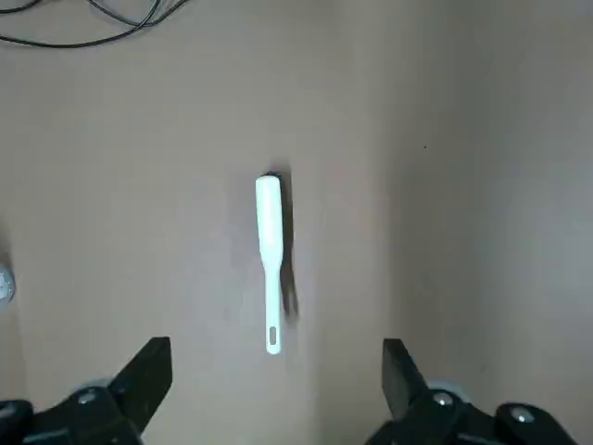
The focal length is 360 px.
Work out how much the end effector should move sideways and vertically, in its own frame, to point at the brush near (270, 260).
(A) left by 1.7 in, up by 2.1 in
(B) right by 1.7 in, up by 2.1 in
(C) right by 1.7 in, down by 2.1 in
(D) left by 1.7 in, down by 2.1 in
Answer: D
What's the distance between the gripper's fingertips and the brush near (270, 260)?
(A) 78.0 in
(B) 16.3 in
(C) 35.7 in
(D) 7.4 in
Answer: B
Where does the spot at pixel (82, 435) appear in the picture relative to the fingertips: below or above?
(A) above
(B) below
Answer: B
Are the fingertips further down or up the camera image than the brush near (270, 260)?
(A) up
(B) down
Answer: B
